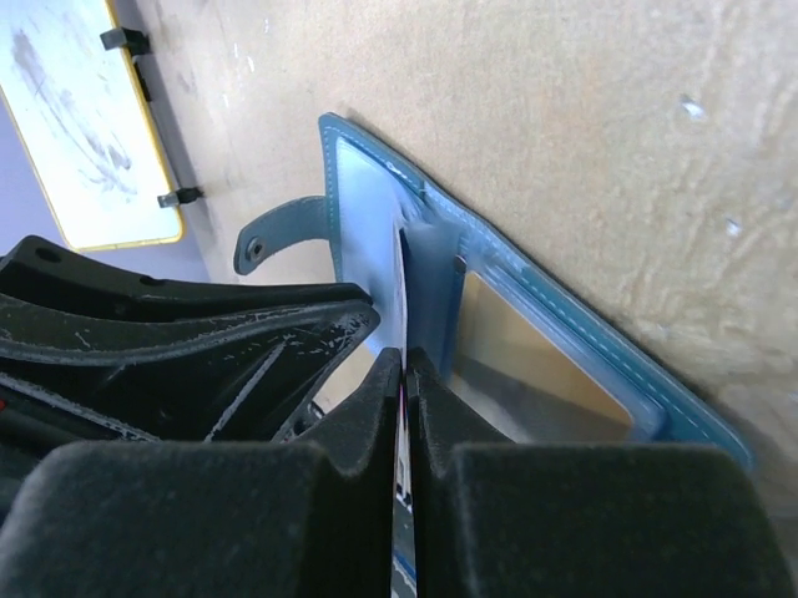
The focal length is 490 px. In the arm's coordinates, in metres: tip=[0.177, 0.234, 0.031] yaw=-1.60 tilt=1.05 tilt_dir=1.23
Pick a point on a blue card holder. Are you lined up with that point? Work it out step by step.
Blue card holder: pixel (397, 233)
Where the gripper would land if lowered vertically: (446, 339)
Gap right in the picture ~ -0.018 m
Gap up in the picture ~ 0.032 m
Picture right, in the arm's axes = (cos(yaw), sin(yaw)) = (cos(-1.60), sin(-1.60)) = (-0.029, -1.000)
Picture up, in the arm's axes = (-sin(yaw), cos(yaw)) = (1.000, -0.029)
Move = gap right * picture right + gap up * picture up = -0.018 * (-0.029, -1.000) + 0.032 * (1.000, -0.029) = (0.033, 0.017) m
Goal = tip + move = (0.177, 0.234) + (0.033, 0.017) = (0.210, 0.251) m
Length of the move = sqrt(0.033**2 + 0.017**2) = 0.037 m
Lined up (within 0.02 m)? 0.037 >= 0.02, so no
